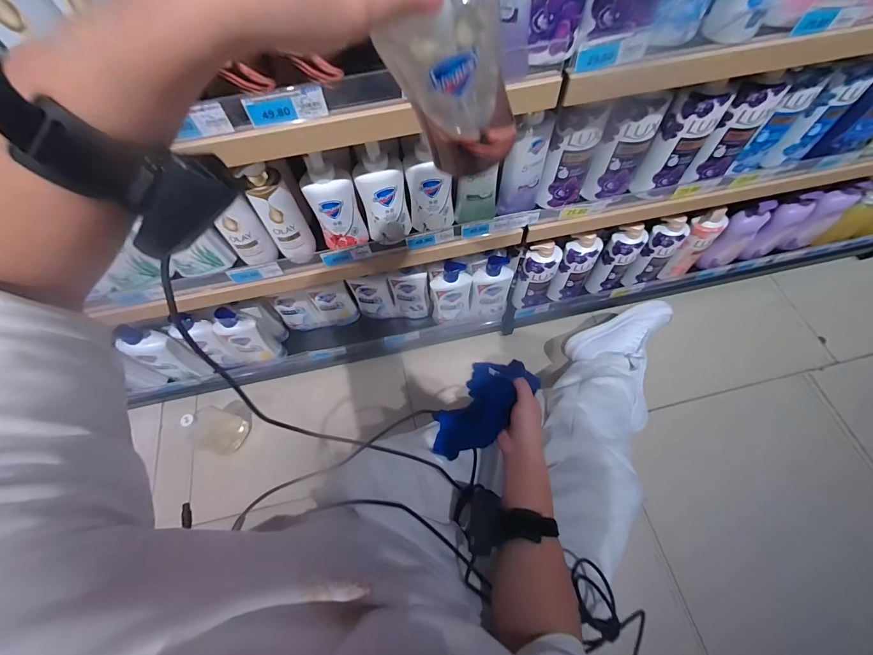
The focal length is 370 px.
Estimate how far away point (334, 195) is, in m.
0.648
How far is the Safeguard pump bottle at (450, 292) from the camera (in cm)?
98.0
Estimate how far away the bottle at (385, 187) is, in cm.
68.7
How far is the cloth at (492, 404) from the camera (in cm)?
58.2
